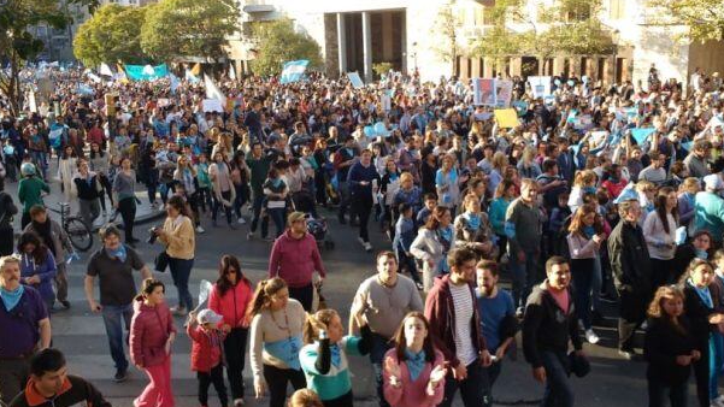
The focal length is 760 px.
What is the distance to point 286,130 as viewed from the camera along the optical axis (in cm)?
2025

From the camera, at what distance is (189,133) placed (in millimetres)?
17487

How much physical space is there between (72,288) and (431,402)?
23.1 feet

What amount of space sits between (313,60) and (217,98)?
3499cm

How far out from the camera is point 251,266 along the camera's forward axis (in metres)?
11.2

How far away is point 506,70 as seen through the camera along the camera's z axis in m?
42.6

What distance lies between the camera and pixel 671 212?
7.81 m

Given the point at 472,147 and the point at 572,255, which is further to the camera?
the point at 472,147

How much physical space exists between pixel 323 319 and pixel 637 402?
3.11m

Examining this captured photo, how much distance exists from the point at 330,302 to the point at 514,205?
269cm

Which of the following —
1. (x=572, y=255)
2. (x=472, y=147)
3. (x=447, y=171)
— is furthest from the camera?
(x=472, y=147)

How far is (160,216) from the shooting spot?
1505 cm

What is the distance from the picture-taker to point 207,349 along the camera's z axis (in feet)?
20.6

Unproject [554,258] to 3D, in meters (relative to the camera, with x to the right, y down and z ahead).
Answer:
(1.44, 0.41, 5.65)

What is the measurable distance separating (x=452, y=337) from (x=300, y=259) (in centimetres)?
246

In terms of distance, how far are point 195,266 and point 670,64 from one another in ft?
97.0

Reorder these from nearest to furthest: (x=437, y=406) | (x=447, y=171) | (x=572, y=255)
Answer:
(x=437, y=406), (x=572, y=255), (x=447, y=171)

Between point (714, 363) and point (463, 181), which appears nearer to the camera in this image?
point (714, 363)

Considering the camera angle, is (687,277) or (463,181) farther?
(463,181)

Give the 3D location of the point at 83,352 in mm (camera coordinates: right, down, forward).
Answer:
(-2925, 1564, 8106)

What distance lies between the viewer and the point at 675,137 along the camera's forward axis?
12.8 metres

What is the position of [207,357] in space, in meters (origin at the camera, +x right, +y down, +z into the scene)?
(-1.26, 1.26, 6.28)

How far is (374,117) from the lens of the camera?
19515mm
